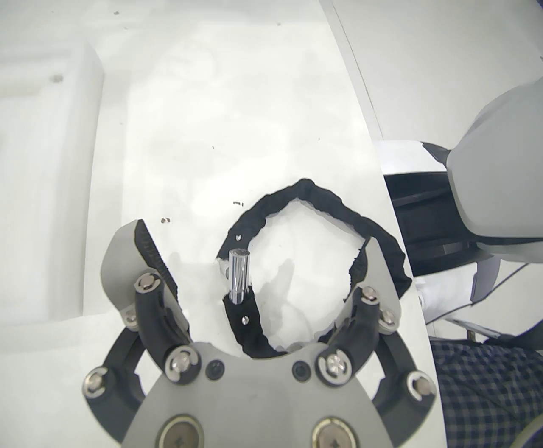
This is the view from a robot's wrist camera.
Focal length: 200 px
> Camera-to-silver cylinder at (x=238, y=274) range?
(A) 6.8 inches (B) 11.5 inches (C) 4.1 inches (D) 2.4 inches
A
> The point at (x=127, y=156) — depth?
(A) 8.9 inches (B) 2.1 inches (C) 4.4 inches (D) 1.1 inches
A
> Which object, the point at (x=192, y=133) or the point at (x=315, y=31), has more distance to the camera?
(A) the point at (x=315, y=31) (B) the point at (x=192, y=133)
A
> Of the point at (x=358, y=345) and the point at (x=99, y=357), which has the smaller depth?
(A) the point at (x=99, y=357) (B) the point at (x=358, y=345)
B
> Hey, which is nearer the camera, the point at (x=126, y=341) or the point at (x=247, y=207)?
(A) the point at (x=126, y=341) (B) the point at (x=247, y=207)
A
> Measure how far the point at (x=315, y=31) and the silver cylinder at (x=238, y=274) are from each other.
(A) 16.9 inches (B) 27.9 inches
A
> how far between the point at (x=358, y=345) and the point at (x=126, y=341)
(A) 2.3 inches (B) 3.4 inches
B
